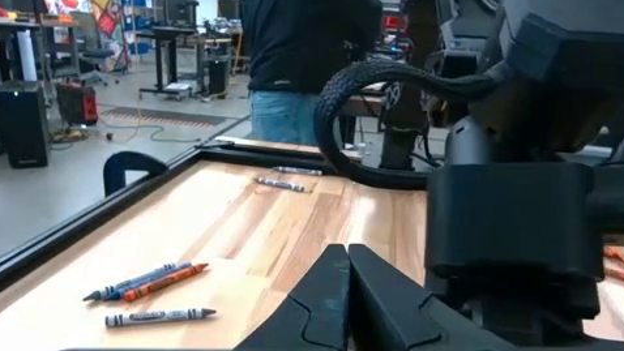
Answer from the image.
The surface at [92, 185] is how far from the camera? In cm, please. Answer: 303.7 centimeters.
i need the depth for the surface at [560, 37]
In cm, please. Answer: 14.8 centimeters.
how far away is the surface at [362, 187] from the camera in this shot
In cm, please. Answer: 72.8 centimeters.
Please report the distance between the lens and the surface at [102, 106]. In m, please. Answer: 5.166 meters.
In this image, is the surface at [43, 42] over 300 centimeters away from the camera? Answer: Yes.
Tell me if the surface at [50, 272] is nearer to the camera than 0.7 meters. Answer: Yes.
